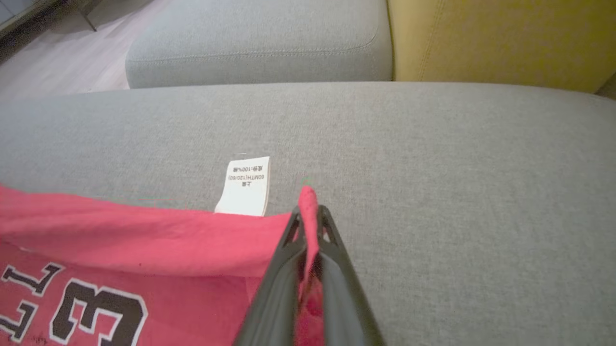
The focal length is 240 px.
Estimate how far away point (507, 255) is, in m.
0.156
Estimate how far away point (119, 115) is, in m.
0.294
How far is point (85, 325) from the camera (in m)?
0.153
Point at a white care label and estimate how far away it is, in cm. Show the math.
Pixel: (245, 187)
Edge pixels: (224, 182), (267, 186)
Size in the image = sqrt((267 - 224)^2 + (186 - 182)^2) = 43 px
Physical size ≈ 3.9 cm
Depth = focal length * physical size / size in the image = 240 * 3.9 / 43 = 21.8 cm
